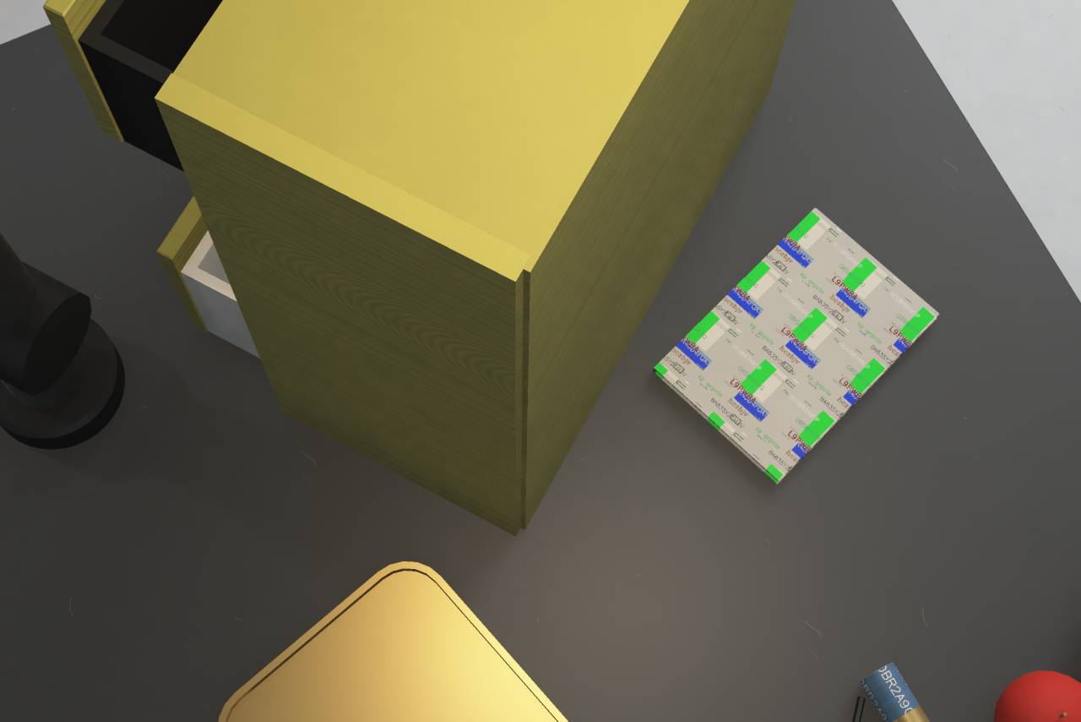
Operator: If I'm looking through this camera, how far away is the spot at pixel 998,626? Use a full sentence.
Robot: The distance from the camera to the spot at pixel 998,626 is 1.250 metres.
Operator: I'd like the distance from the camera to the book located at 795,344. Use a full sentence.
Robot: From the lens, the book located at 795,344 is about 1.306 metres away.
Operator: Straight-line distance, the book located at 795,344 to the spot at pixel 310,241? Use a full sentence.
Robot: A string stretched from the book located at 795,344 to the spot at pixel 310,241 would measure 0.500 metres.
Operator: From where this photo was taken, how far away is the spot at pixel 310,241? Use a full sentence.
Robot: The spot at pixel 310,241 has a depth from the camera of 0.909 metres.
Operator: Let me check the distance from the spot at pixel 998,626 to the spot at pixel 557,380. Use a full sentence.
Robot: The distance separating the spot at pixel 998,626 and the spot at pixel 557,380 is roughly 0.401 metres.
